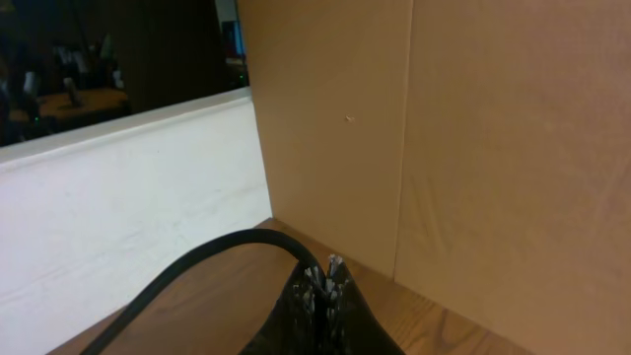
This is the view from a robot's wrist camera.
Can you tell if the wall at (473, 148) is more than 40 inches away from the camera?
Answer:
Nope
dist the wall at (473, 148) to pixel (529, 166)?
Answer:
About 3.1 inches
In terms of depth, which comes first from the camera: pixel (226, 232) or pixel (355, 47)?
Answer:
Pixel (355, 47)
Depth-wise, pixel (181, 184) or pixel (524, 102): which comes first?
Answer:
Pixel (524, 102)
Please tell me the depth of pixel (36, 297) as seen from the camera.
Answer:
About 22.2 inches
